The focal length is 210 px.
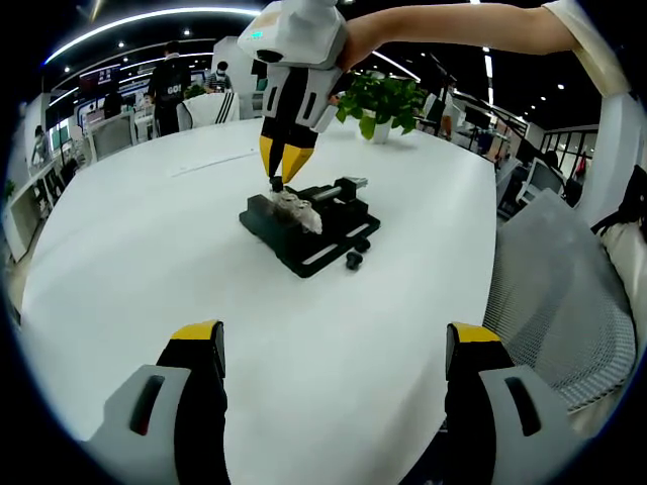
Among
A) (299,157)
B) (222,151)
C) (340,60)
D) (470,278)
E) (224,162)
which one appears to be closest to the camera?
(340,60)

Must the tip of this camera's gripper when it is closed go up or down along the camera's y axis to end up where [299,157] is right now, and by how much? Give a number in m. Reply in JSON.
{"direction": "up", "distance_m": 0.135}

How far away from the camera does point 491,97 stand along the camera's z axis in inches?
138.05

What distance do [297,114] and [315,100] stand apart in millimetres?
23

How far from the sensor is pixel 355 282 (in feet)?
0.710

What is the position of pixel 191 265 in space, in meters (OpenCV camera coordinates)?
(-0.154, 0.033, 0.197)

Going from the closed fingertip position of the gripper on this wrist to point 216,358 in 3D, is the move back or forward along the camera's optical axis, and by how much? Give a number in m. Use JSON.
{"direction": "back", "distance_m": 0.041}

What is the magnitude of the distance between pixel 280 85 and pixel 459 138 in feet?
17.435

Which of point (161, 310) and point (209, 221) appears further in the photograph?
point (209, 221)

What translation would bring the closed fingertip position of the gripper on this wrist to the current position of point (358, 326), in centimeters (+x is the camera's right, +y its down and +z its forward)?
(1.9, 2.1, 6.0)

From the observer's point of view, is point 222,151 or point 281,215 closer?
point 281,215

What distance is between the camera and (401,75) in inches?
169.04

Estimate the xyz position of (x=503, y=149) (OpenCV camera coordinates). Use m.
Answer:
(3.912, -1.971, 3.413)

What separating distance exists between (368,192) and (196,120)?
957mm

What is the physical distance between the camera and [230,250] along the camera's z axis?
8.88 inches

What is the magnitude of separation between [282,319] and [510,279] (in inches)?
12.60

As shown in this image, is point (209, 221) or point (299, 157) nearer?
point (299, 157)

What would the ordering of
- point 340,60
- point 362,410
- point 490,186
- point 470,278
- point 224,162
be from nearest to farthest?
point 362,410 < point 340,60 < point 470,278 < point 224,162 < point 490,186

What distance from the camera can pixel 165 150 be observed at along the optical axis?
517 mm

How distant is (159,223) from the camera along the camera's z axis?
23.8cm

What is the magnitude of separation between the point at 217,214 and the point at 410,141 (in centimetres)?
104.8

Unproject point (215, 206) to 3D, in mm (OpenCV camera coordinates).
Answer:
(-177, -44, 291)

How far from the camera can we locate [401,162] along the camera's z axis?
0.627m

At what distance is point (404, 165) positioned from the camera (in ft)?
1.977

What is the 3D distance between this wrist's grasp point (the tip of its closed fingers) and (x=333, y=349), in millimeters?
51

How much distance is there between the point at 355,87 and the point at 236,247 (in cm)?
74.8

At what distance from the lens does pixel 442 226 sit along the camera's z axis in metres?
0.338
